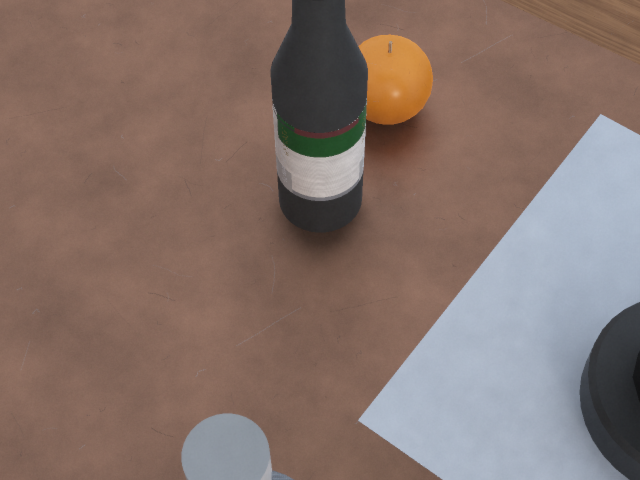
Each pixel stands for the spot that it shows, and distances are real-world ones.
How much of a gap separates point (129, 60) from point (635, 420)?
46.6 cm

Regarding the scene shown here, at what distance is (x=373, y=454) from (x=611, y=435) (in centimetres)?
14.5

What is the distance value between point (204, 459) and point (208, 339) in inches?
14.25

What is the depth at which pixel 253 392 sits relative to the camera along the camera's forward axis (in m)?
0.71

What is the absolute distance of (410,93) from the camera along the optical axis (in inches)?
30.87

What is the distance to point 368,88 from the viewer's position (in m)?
0.78

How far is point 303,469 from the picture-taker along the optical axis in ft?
2.24

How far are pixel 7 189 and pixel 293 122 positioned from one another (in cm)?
24.5

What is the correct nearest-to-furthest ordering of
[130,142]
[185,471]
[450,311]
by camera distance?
[185,471]
[450,311]
[130,142]

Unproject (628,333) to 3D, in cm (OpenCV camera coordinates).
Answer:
(19.5, 5.9, 69.3)

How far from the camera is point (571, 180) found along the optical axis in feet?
2.62

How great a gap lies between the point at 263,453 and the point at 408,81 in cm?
45.6

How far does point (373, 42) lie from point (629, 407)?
0.31 meters

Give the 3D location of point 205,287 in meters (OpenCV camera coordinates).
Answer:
(-0.078, 0.033, 0.753)

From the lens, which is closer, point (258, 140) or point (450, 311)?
point (450, 311)

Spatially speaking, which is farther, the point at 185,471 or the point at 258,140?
the point at 258,140

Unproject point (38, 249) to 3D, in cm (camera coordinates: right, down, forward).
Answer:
(-19.7, 0.7, 77.0)

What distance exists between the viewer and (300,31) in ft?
2.06

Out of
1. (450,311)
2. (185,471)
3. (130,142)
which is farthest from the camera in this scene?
(130,142)

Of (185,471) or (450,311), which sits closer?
(185,471)

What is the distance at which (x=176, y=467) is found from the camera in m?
0.69

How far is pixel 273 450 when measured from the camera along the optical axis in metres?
0.69

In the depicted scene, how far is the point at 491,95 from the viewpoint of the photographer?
2.758 feet
